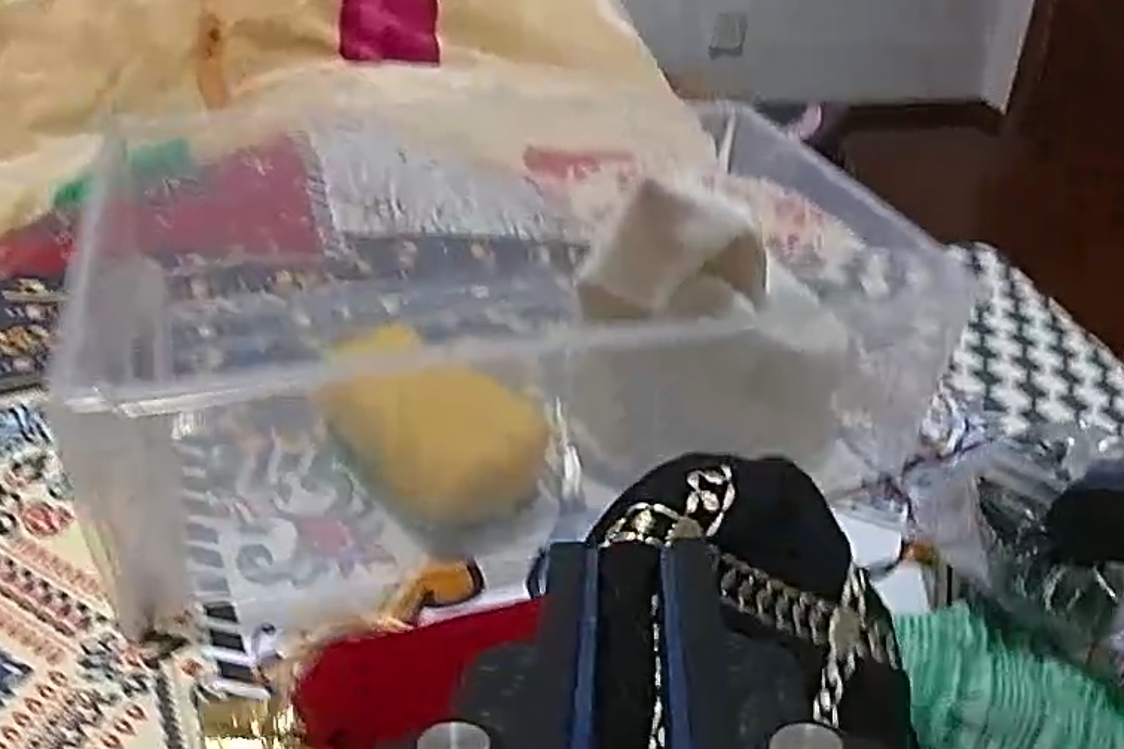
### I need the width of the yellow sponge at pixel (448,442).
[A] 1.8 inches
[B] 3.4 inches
A

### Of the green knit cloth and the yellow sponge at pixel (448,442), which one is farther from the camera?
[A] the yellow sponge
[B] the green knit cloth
A

